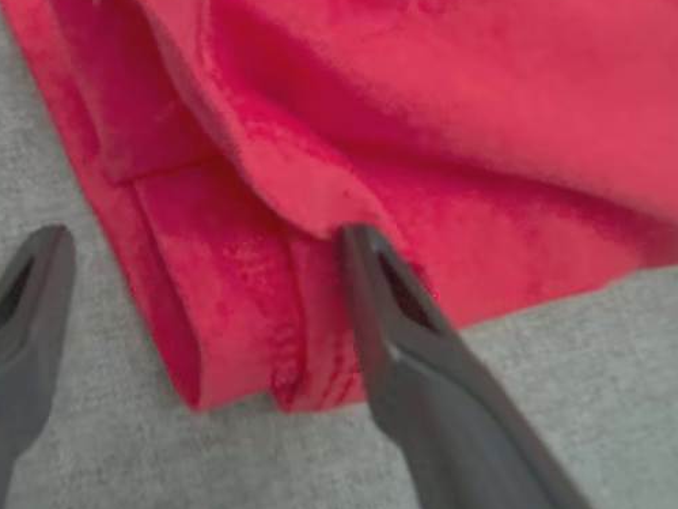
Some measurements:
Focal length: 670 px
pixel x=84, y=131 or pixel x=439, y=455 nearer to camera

Pixel x=439, y=455.

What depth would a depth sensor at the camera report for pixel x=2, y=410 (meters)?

Roughly 0.072 m.

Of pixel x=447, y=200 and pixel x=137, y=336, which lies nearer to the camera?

Pixel x=137, y=336.

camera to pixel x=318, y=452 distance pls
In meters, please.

Roughly 0.119 m.

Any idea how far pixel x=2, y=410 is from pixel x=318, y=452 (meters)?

Roughly 0.060 m.

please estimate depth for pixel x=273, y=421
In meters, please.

Roughly 0.116 m.

